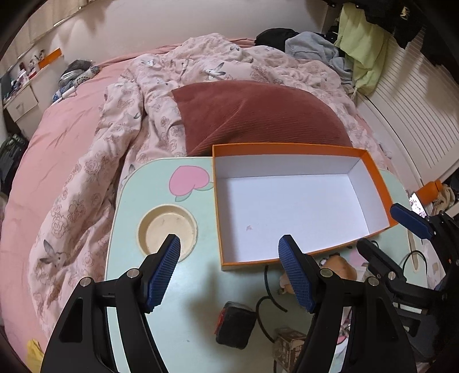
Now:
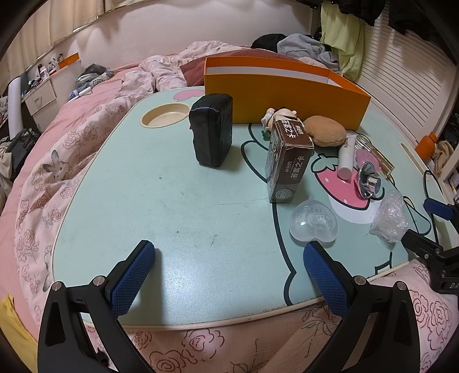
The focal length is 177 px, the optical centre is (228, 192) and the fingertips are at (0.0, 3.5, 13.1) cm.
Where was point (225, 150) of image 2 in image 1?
[249, 328]
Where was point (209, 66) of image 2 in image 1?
[218, 155]
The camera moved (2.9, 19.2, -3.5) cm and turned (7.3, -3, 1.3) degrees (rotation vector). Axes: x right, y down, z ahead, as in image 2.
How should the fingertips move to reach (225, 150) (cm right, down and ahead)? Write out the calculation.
Match in image 1: (249, 328)
Lens distortion: too large to triangulate
Depth ≈ 15.7 cm
Right of the camera = (x - centre x) · depth / focal length = (225 - 228) · 15.7 / 177 = -0.3 cm
Down from the camera = (y - centre y) · depth / focal length = (150 - 192) · 15.7 / 177 = -3.7 cm
Offset = (right, down, depth) - fingertips = (-0.3, -3.7, 15.7) - (0.0, 3.5, 13.1) = (-0.3, -7.2, 2.6) cm
Between the fingers? no
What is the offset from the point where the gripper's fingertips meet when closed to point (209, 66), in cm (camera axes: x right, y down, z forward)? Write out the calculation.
Match in image 1: (218, 155)
Lens distortion: too large to triangulate
Depth ≈ 23.6 cm
Right of the camera ≈ -3.0 cm
Down from the camera ≈ -20.7 cm
Offset = (right, down, depth) - fingertips = (-3.0, -20.7, 23.6) - (0.0, 3.5, 13.1) = (-3.0, -24.2, 10.5) cm
Between the fingers? no
